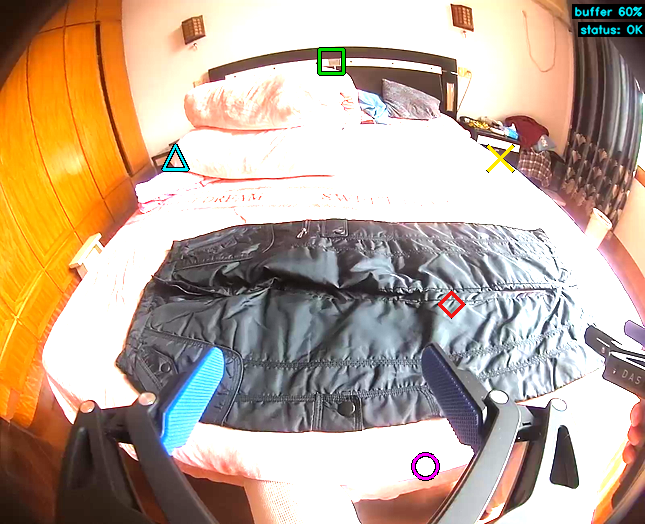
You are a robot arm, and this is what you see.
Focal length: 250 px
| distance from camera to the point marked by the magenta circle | 20.3 cm |
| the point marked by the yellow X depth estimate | 94.4 cm |
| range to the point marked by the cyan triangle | 73.0 cm |
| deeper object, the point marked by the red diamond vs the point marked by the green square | The point marked by the green square |
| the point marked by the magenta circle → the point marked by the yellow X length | 138.5 cm |
